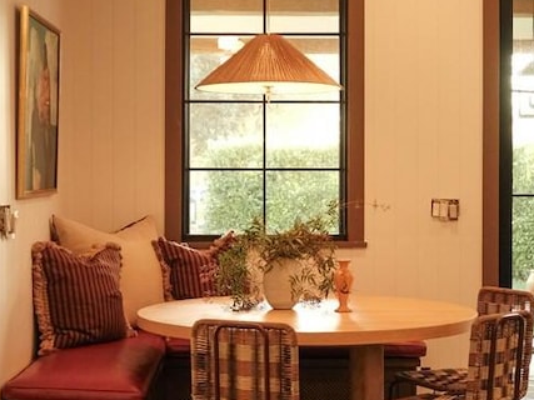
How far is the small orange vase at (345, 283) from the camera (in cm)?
438.3
